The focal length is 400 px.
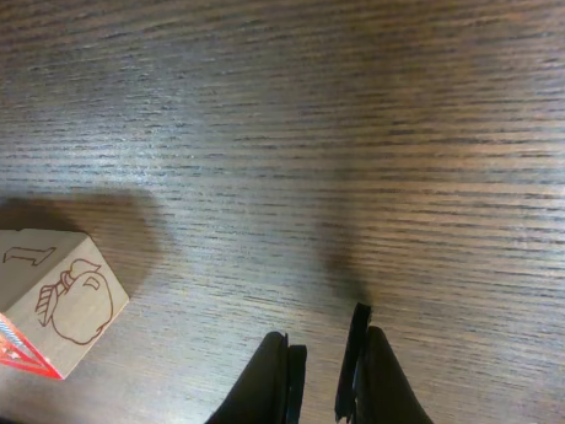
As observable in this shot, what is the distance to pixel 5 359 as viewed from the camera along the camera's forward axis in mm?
118

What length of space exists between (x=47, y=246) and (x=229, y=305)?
0.185 feet

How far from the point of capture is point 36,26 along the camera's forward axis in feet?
0.27

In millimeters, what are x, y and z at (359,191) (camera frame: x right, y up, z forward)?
(15, 4, 78)

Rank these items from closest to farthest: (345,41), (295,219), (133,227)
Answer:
(345,41) → (295,219) → (133,227)

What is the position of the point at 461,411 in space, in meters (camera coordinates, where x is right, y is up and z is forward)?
(0.050, -0.056, 0.109)

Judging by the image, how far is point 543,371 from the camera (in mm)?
89

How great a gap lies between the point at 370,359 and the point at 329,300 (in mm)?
29

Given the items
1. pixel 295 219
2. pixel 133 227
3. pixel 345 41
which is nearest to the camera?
pixel 345 41

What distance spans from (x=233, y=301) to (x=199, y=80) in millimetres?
64

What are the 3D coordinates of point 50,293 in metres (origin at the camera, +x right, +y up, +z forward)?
(-0.062, -0.022, 0.109)

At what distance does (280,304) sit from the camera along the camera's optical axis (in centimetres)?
10.8

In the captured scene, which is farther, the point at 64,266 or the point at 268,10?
the point at 64,266

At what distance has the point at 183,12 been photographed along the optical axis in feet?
0.23

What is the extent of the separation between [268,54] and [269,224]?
38 millimetres

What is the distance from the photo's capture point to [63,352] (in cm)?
11.1

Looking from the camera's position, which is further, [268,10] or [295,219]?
[295,219]

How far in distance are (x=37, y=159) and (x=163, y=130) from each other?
1.77 inches

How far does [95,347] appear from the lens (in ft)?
0.56

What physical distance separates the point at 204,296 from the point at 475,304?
7.4 centimetres

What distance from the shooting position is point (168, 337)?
0.470ft

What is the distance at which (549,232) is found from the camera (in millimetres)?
69

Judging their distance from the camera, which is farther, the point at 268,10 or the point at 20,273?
the point at 20,273
